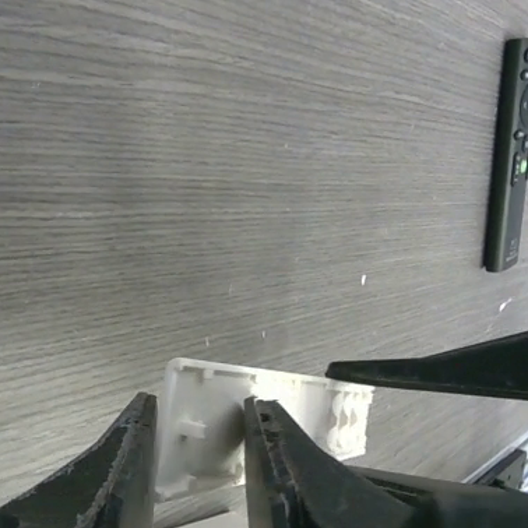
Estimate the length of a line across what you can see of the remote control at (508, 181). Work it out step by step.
True size: about 15.0 cm
Edge pixels: (499, 271), (524, 37)
Size in pixels = sqrt((524 - 499)^2 + (271 - 37)^2) = 235 px
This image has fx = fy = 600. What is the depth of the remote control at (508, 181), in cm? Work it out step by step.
Distance from the camera = focal length * true size / size in pixels = 600 * 15.0 / 235 = 38.3 cm
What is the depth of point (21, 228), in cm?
17.0
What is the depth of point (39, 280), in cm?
17.8
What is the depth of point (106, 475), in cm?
9.1
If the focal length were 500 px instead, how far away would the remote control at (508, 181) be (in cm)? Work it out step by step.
Distance from the camera = focal length * true size / size in pixels = 500 * 15.0 / 235 = 31.9 cm
